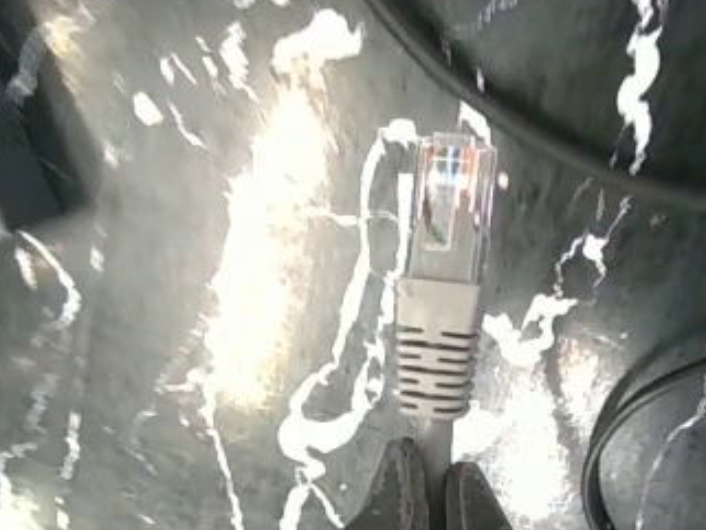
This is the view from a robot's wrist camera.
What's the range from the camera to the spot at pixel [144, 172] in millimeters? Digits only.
250
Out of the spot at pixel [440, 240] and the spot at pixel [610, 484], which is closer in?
spot at pixel [440, 240]
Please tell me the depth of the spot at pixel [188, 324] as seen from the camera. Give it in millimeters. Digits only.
256
